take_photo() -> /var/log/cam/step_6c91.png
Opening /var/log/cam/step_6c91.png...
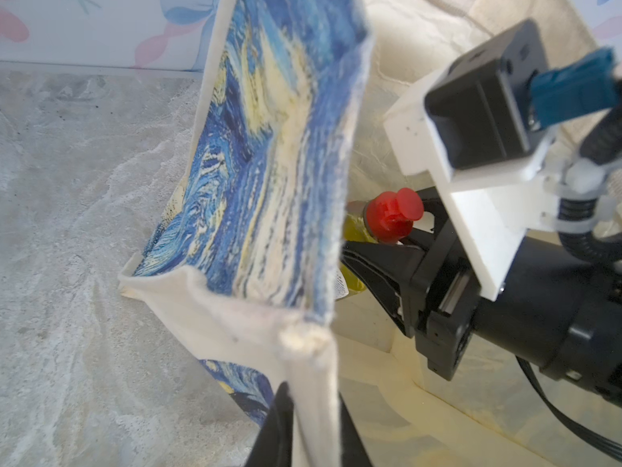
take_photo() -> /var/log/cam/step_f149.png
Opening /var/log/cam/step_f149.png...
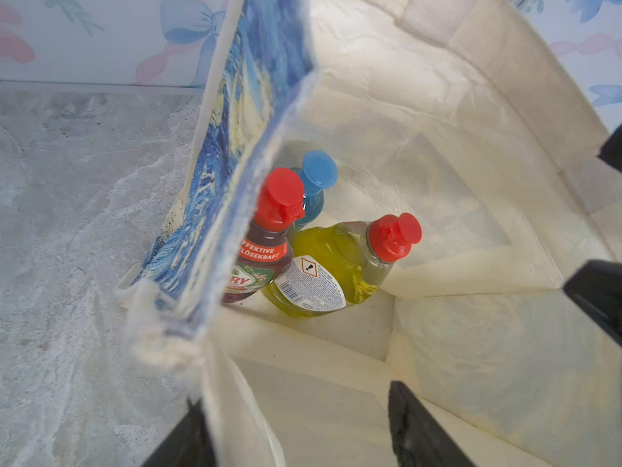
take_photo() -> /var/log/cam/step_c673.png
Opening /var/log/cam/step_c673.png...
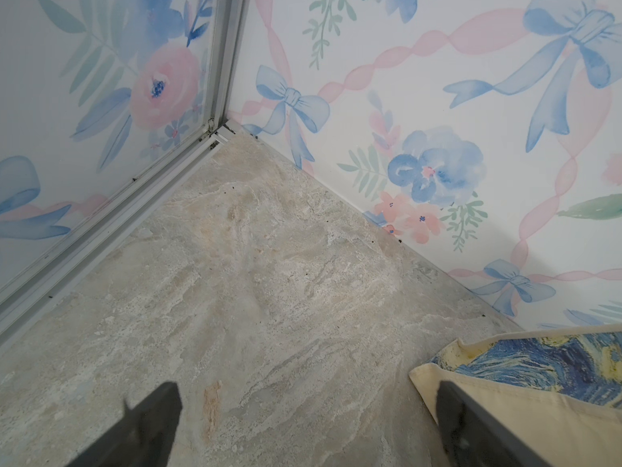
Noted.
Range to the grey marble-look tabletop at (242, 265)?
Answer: About 397 millimetres
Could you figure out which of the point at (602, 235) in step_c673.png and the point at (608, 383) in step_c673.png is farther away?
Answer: The point at (602, 235) in step_c673.png
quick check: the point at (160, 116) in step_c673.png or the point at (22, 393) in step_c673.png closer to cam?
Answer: The point at (22, 393) in step_c673.png
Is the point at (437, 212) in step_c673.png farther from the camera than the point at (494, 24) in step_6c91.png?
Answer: Yes
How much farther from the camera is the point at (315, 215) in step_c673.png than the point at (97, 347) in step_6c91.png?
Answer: 270 millimetres
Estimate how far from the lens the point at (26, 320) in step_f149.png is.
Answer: About 225 millimetres
